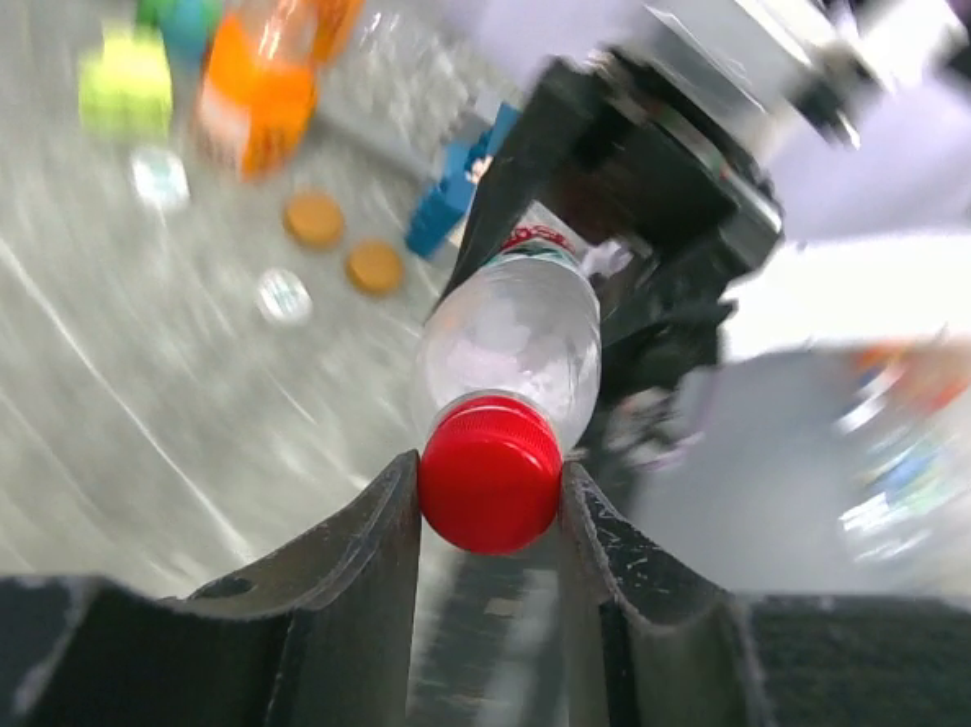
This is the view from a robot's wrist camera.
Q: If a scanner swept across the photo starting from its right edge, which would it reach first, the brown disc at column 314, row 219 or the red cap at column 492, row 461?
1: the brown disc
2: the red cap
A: 2
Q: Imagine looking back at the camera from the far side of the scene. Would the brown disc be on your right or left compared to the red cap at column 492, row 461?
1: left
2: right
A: 2
